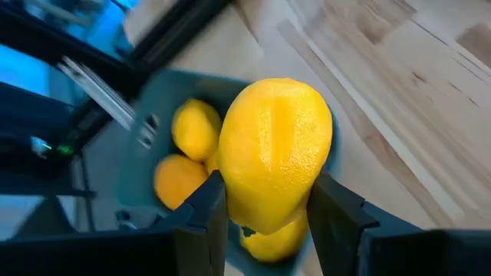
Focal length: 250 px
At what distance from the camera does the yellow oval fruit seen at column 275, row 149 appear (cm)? Around 8.8cm.
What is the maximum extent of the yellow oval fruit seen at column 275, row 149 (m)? Around 0.063m.
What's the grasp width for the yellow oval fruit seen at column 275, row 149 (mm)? Around 41mm.
